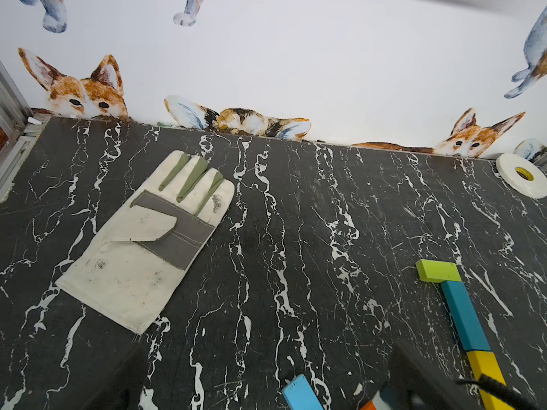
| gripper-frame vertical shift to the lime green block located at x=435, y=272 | down 6.6 inches |
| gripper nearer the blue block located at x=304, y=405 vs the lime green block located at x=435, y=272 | the blue block |
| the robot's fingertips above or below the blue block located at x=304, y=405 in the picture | above |
